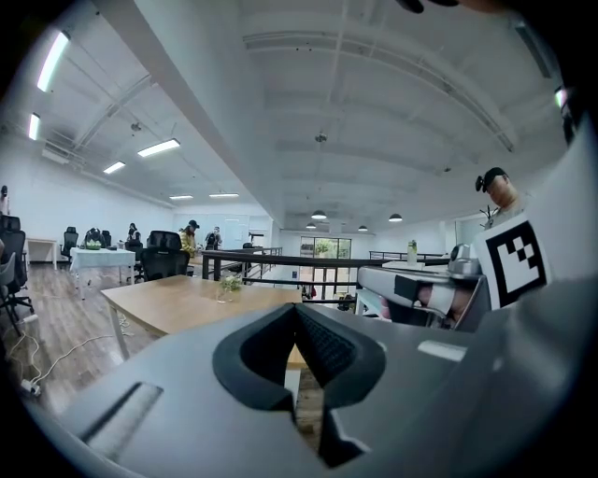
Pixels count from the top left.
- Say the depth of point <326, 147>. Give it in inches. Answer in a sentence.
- The estimated depth of point <326, 147> from the camera is 135.6 inches.
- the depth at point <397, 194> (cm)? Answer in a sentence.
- Point <397, 194> is at a depth of 550.5 centimeters.
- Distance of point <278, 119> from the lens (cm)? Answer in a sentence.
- The estimated depth of point <278, 119> from the camera is 254.5 centimeters.
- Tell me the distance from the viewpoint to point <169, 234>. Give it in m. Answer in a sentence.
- Point <169, 234> has a depth from the camera of 1.117 meters.
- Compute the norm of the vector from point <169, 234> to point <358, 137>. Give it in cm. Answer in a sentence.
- Point <169, 234> and point <358, 137> are 412.9 centimeters apart.
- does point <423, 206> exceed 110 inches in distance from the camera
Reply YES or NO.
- YES
